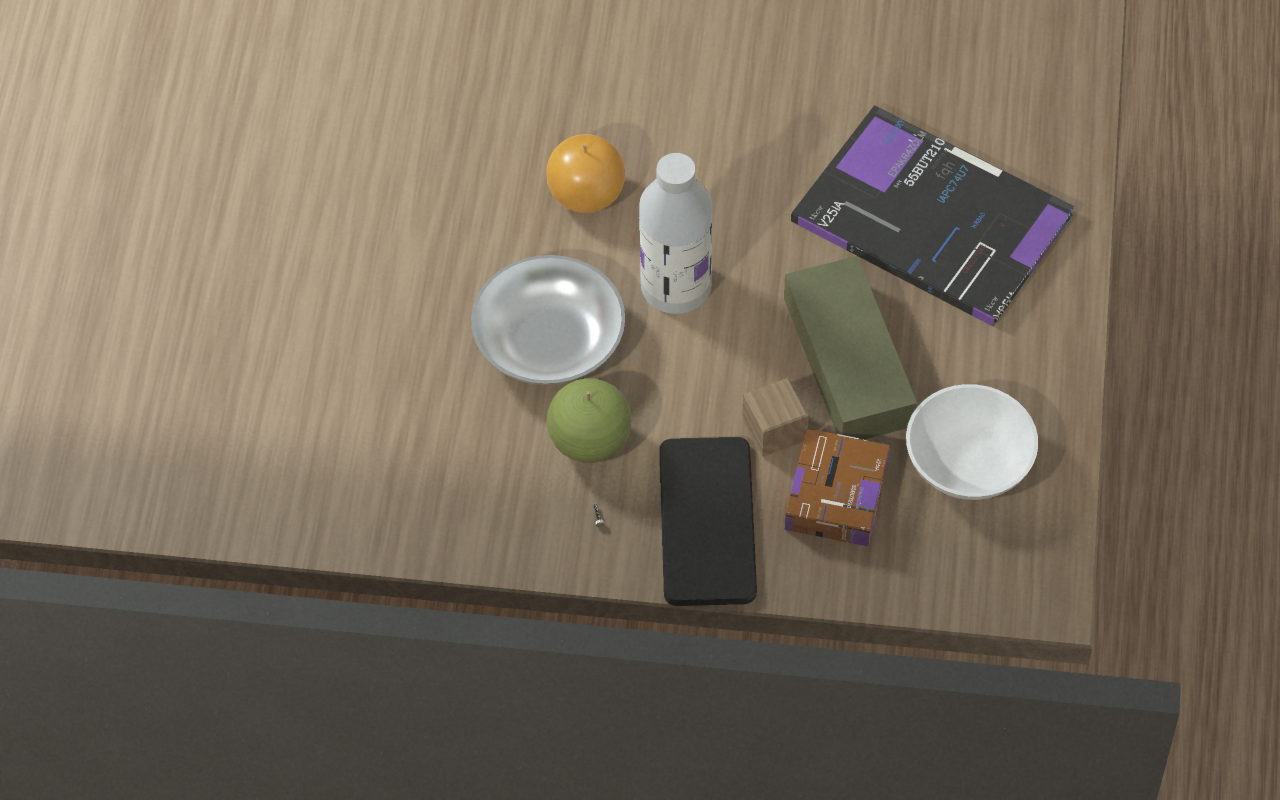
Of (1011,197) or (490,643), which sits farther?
(1011,197)

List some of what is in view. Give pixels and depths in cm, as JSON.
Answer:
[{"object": "bottle", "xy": [676, 237], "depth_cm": 274.9}, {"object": "bowl", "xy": [548, 319], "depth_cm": 283.3}]

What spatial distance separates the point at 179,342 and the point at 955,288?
24.77 inches

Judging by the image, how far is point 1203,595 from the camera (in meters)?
3.398

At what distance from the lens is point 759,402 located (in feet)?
9.016

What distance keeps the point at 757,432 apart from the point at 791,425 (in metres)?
0.028

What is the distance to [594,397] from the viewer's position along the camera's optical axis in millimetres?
2725

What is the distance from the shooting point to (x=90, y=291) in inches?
112.49

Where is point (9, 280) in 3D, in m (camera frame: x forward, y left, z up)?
(2.864, 0.516, 0.098)

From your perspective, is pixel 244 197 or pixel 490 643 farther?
pixel 244 197

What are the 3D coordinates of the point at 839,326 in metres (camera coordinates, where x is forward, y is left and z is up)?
(2.791, -0.159, 0.059)

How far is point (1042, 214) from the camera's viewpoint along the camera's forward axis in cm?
287.5

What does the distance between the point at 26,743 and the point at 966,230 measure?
0.986m

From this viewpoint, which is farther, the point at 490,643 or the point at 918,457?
the point at 918,457

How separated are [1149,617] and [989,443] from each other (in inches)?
26.74

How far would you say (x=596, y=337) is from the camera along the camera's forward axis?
282.1 cm

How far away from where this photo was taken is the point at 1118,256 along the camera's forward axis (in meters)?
3.612

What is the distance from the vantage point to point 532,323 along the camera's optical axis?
2.832 m
